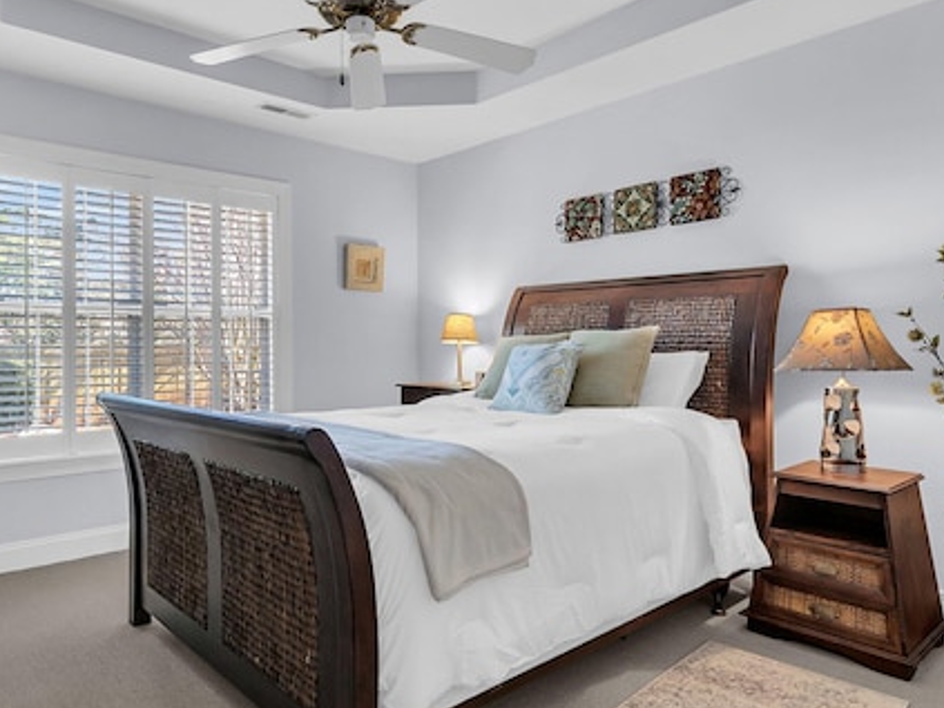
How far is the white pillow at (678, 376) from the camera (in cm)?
327.9
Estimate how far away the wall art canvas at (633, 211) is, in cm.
385.4
